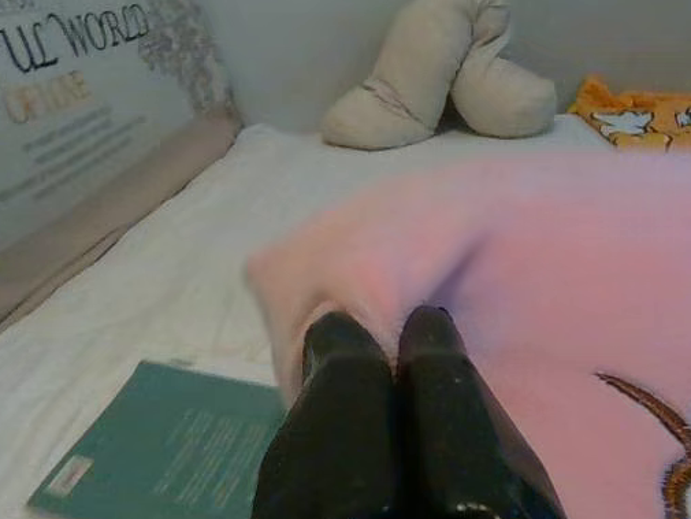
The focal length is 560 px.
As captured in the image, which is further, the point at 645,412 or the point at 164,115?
the point at 164,115

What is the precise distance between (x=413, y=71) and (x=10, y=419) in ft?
3.075

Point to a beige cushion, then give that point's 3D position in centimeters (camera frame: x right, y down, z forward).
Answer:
(437,65), at (18.3, -38.4, 112.9)

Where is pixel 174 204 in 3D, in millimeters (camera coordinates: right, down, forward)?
(-288, -91, 949)

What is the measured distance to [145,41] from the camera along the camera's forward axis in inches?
41.78

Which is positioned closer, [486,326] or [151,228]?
[486,326]

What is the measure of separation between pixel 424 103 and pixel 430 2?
0.195 meters

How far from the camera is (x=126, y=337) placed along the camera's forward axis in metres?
0.594

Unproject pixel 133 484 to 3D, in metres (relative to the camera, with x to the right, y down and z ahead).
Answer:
(-0.153, 0.163, 0.399)

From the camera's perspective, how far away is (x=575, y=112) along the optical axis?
125.8cm

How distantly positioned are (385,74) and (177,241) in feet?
1.969

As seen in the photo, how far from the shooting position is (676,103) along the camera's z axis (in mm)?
1202

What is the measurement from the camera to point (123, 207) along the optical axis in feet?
2.951

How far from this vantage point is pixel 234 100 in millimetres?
1380

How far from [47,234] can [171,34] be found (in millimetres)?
575

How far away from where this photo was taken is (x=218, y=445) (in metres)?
0.420

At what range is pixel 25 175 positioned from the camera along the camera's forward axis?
743mm

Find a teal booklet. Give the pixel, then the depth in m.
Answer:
(164, 459), 0.415 m
